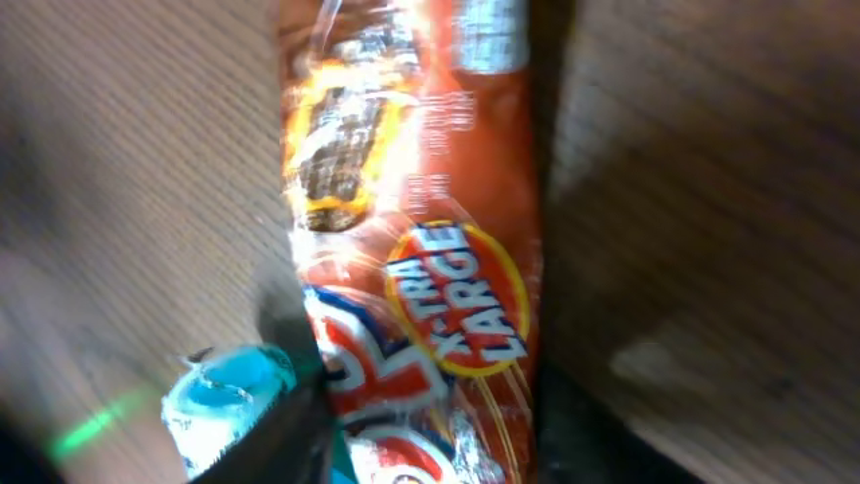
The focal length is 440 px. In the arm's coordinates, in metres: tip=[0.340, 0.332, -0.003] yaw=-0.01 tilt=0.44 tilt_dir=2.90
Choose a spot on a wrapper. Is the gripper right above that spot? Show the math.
Wrapper: pixel (418, 230)
Where the gripper would land: (425, 400)
Gap right in the image ≈ 0.004 m
Gap up in the image ≈ 0.042 m
Image right, in the arm's axes = (cos(yaw), sin(yaw)) = (cos(-0.01), sin(-0.01)) = (1.000, -0.010)
Image up, in the arm's axes = (-sin(yaw), cos(yaw)) = (0.010, 1.000)
Move = gap right * image right + gap up * image up = 0.004 * (1.000, -0.010) + 0.042 * (0.010, 1.000) = (0.004, 0.042) m
Goal = tip + move = (0.340, 0.332) + (0.004, 0.042) = (0.344, 0.374) m
Distance to move = sqrt(0.004^2 + 0.042^2) = 0.042 m
Lined up (within 0.02 m)? 0.042 >= 0.02, so no
